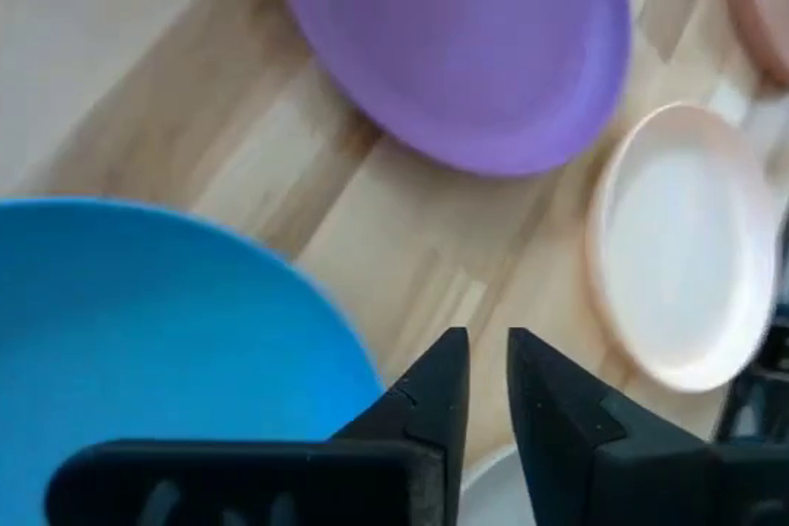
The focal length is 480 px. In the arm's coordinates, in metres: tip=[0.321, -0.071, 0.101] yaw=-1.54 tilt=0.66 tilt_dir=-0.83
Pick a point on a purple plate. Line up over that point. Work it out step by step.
Purple plate: pixel (487, 78)
Going straight down, the gripper lands at: (366, 329)
Error right in the image ≈ 0.072 m
Error up in the image ≈ 0.125 m
Image right, in the arm's axes = (cos(yaw), sin(yaw)) = (cos(-1.54), sin(-1.54)) = (0.031, -1.000)
Image up, in the arm's axes = (-sin(yaw), cos(yaw)) = (1.000, 0.031)
Move = error right * image right + error up * image up = 0.072 * (0.031, -1.000) + 0.125 * (1.000, 0.031) = (0.127, -0.068) m
New position = tip + move = (0.321, -0.071) + (0.127, -0.068) = (0.448, -0.139) m
Length of the move = sqrt(0.127^2 + (-0.068)^2) = 0.144 m
Already lined up (within 0.02 m)? 0.144 >= 0.02, so no
